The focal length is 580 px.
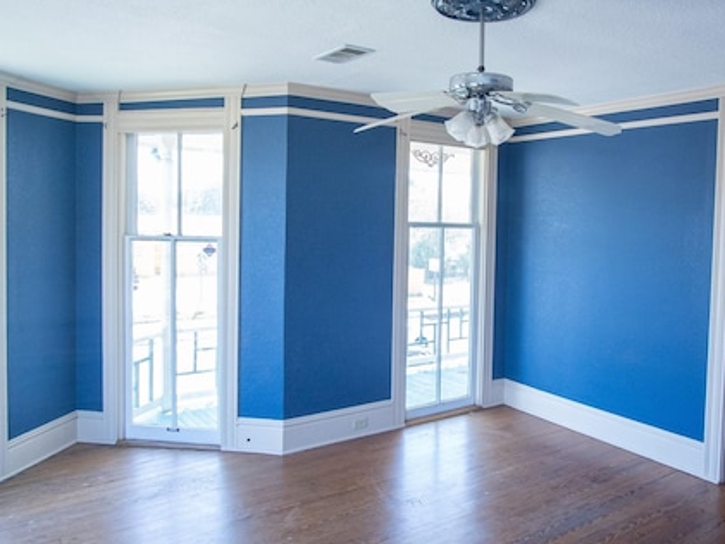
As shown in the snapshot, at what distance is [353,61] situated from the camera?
3.42 meters

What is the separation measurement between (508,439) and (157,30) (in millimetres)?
3703

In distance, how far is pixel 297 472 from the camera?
160 inches

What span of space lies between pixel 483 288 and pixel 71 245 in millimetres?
3341

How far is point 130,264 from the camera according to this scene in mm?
4631

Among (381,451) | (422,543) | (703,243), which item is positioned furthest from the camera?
(381,451)

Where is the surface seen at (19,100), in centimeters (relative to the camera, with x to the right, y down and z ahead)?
(-228, -116, 418)

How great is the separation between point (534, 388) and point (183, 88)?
380 cm

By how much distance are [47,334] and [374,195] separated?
2.57m

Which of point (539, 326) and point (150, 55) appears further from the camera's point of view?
point (539, 326)

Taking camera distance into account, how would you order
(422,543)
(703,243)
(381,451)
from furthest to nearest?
(381,451) > (703,243) > (422,543)

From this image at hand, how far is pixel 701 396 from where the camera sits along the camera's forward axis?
3.76m

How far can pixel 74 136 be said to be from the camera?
4.62 meters

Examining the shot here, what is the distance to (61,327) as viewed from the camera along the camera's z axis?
4597mm

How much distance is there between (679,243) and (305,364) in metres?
2.84

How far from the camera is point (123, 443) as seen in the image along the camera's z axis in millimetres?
4688

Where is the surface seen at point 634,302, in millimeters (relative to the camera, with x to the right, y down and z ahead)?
(2058, 230, 4185)

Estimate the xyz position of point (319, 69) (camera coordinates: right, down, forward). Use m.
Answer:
(-0.26, -1.29, 3.71)

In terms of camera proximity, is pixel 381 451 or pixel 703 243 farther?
pixel 381 451

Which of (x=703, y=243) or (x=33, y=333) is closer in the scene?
(x=703, y=243)

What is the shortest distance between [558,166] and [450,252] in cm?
120

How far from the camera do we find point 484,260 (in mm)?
5199

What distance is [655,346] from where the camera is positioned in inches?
159
